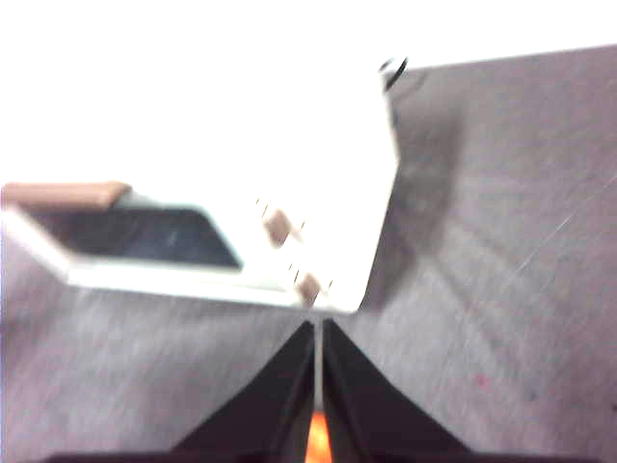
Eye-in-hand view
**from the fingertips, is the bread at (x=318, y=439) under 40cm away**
yep

